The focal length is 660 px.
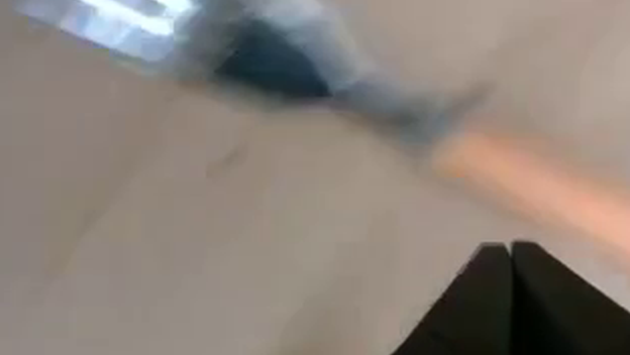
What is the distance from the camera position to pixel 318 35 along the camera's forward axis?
146mm

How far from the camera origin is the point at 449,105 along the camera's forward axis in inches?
6.26

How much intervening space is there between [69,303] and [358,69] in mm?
78

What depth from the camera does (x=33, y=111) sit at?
5.28 inches

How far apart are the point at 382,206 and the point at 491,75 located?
4.3cm

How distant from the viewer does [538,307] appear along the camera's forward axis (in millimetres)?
77

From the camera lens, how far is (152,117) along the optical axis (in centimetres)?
14.0

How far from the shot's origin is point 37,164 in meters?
0.137

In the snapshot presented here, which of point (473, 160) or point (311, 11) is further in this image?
point (473, 160)

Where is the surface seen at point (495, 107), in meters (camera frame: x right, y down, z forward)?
(0.046, -0.018, 0.163)

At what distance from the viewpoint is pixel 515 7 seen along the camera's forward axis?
0.518 feet

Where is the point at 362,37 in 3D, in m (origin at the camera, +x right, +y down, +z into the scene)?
(0.011, -0.032, 0.148)

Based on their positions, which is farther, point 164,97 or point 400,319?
point 400,319

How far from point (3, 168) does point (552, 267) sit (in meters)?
0.103

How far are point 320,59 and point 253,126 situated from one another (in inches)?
0.81

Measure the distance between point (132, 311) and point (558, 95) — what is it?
0.116m

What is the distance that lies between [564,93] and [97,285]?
0.122 meters

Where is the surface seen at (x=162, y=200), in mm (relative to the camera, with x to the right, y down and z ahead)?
(-31, 5, 145)

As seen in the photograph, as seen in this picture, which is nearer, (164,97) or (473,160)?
(164,97)

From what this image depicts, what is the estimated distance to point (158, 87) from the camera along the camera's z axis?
13.9cm

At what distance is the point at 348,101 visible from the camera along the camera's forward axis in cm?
15.1
